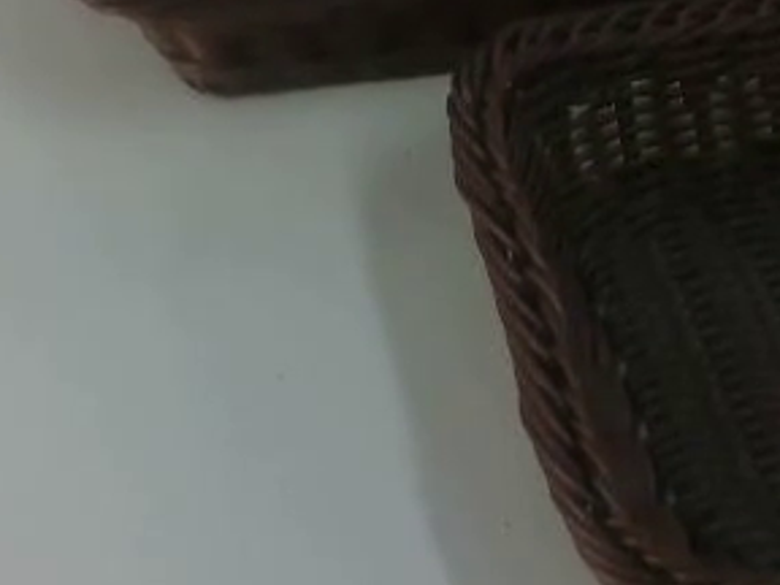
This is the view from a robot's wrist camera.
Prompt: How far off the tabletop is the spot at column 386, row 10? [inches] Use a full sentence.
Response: Relative to the tabletop, the height of the spot at column 386, row 10 is 1.9 inches.

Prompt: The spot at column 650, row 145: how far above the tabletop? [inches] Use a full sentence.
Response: Measured up from the tabletop, the spot at column 650, row 145 is at 1.0 inches.

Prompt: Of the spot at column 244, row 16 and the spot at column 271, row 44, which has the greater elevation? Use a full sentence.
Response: The one that's higher is the spot at column 244, row 16.

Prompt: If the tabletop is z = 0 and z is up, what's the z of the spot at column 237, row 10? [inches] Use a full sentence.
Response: Relative to the tabletop, the height of the spot at column 237, row 10 is 2.4 inches.

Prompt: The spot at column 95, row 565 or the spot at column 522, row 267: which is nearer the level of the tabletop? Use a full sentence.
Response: The one that's lower is the spot at column 95, row 565.

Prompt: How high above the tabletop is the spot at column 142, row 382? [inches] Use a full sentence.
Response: The spot at column 142, row 382 is 0.0 inches above the tabletop.

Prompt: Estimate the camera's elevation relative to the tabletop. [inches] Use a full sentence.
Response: The camera is 15.6 inches above the tabletop.

